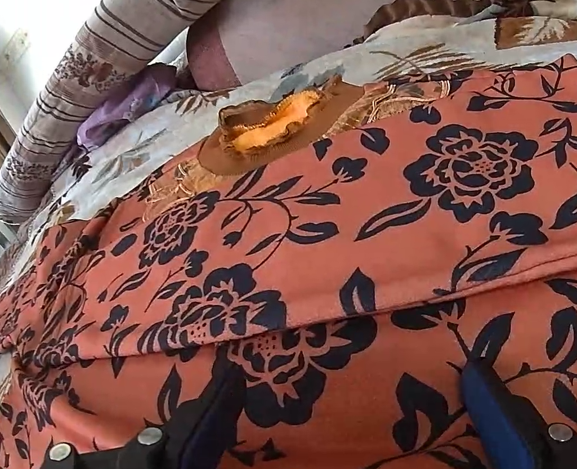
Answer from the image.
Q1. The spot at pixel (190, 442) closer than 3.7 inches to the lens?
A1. yep

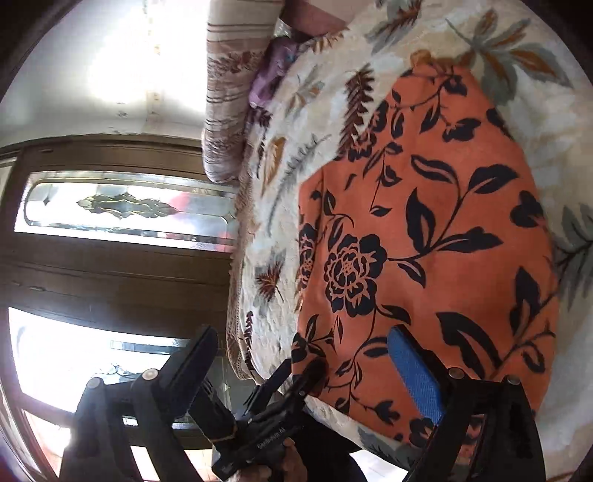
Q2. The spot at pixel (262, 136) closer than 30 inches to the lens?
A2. yep

